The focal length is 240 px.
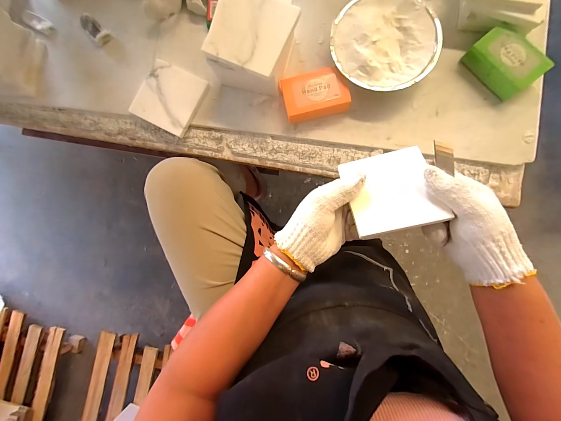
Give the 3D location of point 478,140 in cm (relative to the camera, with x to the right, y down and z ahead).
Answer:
(29.1, -10.3, 35.6)

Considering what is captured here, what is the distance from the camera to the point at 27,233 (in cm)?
136.6

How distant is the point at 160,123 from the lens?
15.47 inches

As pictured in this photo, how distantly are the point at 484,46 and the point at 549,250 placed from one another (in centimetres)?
130.9

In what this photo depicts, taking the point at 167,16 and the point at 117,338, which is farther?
the point at 117,338

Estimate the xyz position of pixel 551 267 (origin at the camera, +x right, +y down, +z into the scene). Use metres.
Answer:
(1.257, 0.266, 1.122)

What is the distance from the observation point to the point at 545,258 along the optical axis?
1.12 metres

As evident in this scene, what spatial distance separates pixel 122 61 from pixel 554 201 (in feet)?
5.56

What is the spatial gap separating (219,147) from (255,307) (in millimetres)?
261

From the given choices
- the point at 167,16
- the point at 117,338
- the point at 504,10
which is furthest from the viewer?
the point at 117,338

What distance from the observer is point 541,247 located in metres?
1.12

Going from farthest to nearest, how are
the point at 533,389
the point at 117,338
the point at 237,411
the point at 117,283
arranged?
the point at 117,283
the point at 117,338
the point at 533,389
the point at 237,411

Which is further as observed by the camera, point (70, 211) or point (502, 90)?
point (70, 211)

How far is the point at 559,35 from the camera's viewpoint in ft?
3.66

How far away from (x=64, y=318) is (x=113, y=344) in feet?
1.45

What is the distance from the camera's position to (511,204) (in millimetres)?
365

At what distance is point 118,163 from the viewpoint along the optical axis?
1.32 m

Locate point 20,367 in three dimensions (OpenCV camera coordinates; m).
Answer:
(-1.243, 0.753, 1.156)

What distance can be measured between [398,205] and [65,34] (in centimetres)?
62.2

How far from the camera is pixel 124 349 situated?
1.11 m

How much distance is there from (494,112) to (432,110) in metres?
0.09

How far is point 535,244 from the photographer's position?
1129 millimetres
